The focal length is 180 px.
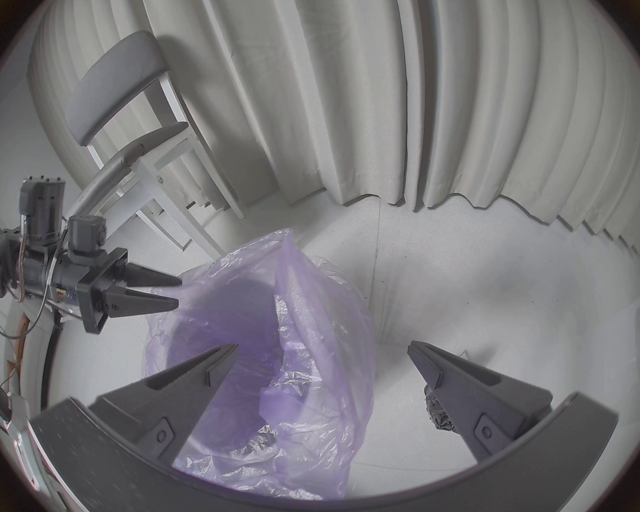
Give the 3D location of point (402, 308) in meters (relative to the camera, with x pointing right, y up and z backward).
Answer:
(0.189, -0.121, -0.389)

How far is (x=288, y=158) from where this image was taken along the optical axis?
56.0 cm

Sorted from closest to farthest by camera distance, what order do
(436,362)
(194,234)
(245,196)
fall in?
(436,362), (194,234), (245,196)

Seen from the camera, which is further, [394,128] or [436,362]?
[394,128]

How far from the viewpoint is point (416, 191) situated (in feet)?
1.532

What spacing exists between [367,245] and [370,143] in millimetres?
298

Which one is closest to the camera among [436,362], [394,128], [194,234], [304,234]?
[436,362]

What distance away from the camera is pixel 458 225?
479 millimetres

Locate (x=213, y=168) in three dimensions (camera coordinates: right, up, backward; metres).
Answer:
(-0.367, 0.302, -0.541)

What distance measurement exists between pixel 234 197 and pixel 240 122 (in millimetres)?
310

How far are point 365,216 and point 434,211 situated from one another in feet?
0.767

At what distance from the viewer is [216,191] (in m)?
0.715

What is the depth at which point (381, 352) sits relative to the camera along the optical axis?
1.141 ft

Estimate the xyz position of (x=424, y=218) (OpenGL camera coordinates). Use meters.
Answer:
(0.329, 0.118, -0.525)

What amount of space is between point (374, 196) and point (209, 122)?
64.0 centimetres

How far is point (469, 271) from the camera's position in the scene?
392 millimetres

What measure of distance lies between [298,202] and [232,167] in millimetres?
295

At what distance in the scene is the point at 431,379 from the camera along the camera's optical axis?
0.066m

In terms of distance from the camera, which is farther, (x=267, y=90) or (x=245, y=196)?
(x=245, y=196)

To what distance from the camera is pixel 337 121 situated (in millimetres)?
409

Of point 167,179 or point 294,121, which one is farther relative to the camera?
point 167,179

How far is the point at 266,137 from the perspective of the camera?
48.0cm

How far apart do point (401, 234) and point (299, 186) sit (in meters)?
0.398
